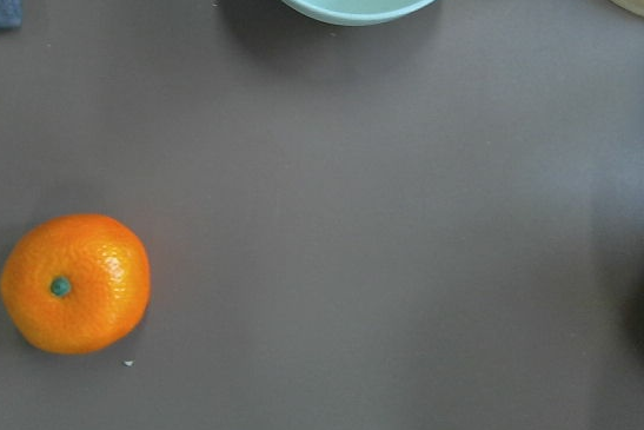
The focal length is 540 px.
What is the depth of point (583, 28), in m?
0.334
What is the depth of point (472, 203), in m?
0.323
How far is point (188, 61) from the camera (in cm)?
32.8
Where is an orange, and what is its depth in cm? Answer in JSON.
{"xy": [74, 278], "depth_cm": 26.7}
